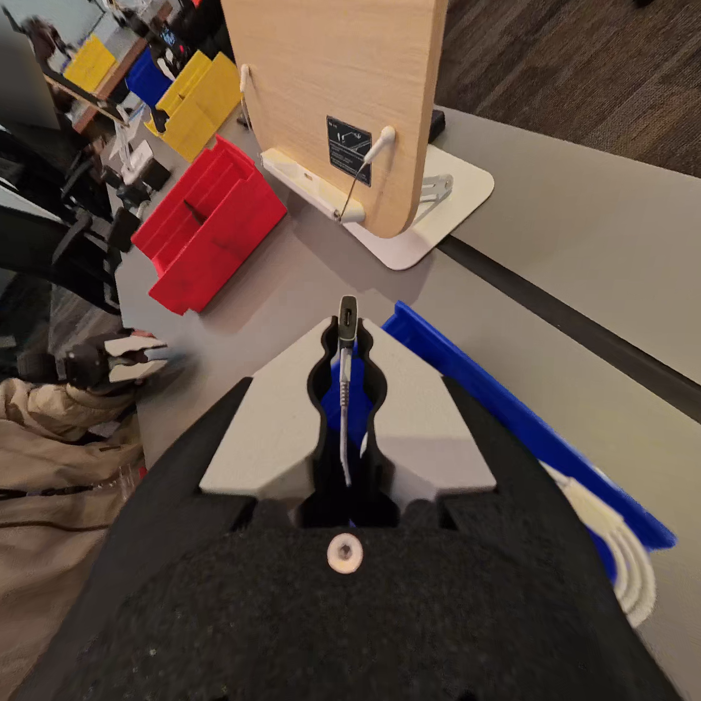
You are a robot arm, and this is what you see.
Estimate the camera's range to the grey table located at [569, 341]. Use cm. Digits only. 27.5
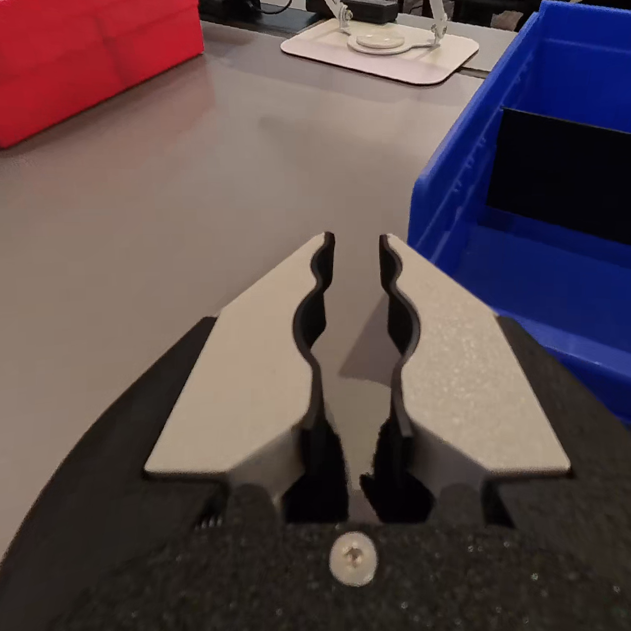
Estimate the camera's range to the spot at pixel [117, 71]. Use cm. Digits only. 42.7
